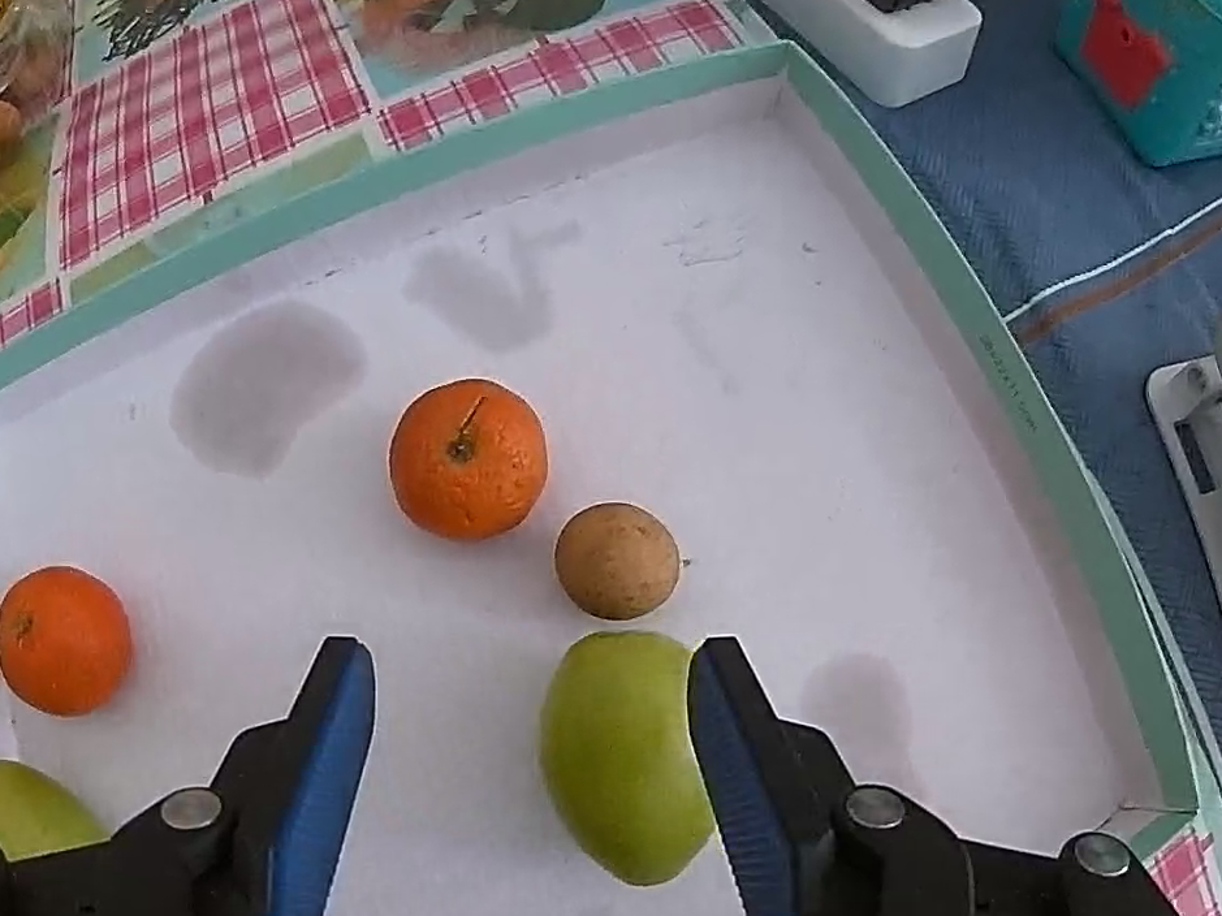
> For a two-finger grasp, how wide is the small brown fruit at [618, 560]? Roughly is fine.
~3 centimetres.
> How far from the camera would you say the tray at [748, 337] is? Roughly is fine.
~20 centimetres.
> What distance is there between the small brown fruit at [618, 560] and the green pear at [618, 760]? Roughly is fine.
~4 centimetres.
